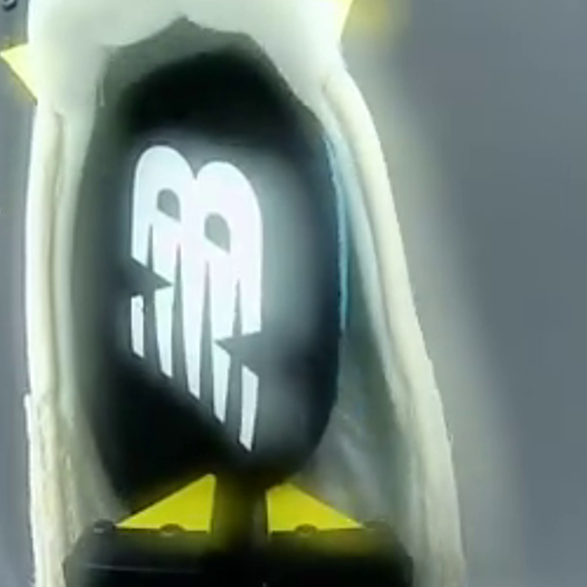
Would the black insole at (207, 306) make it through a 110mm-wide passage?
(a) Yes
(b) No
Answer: (a)
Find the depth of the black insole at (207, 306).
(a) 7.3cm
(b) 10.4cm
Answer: (b)
